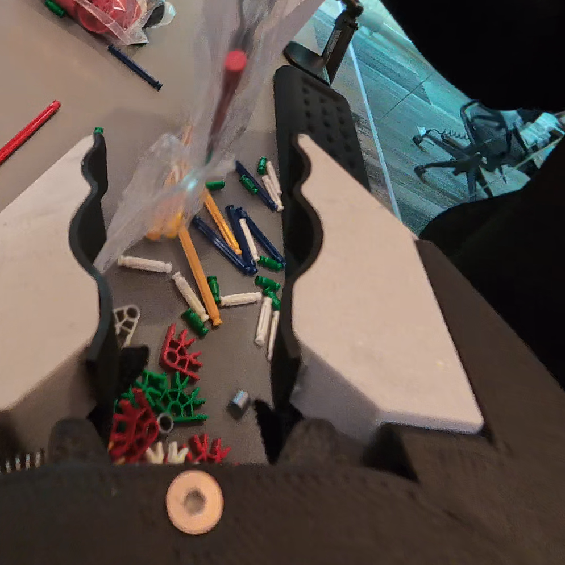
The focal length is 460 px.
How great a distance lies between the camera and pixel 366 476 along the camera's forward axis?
0.196 feet

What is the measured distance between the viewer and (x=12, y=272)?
0.252 feet

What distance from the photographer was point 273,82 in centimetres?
47.6

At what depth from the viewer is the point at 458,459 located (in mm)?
67

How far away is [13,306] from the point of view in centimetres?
7.2

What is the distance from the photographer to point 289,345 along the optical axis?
75 millimetres

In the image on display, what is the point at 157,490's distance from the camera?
0.055 metres

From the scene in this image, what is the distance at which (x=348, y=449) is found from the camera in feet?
0.251
